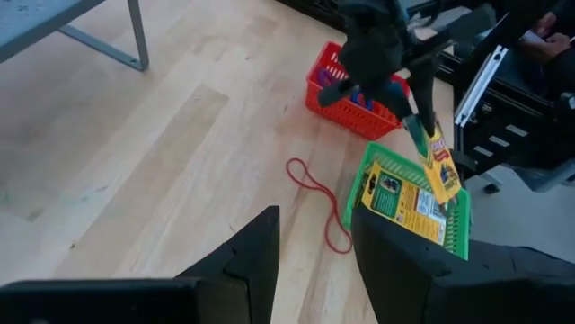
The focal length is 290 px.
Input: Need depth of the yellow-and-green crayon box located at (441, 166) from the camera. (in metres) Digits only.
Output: 0.307
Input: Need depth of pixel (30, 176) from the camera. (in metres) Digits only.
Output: 0.298
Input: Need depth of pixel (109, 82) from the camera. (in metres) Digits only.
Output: 0.380
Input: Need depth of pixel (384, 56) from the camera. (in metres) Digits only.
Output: 0.242
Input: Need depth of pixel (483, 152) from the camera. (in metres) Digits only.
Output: 0.691
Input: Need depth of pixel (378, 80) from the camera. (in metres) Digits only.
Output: 0.270
